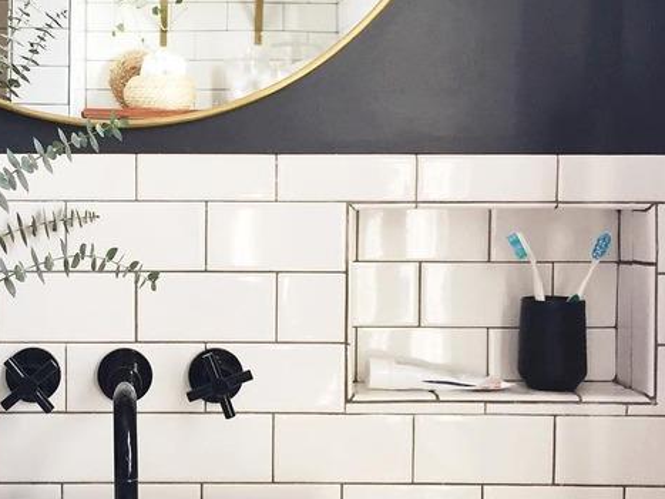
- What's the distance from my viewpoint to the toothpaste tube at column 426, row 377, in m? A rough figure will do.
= 2.15
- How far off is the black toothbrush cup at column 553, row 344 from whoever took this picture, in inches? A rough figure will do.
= 84
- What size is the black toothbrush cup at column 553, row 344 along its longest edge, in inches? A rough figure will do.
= 4
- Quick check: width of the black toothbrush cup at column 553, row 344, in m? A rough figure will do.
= 0.07
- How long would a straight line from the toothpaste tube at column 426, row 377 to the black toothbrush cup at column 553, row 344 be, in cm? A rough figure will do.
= 14
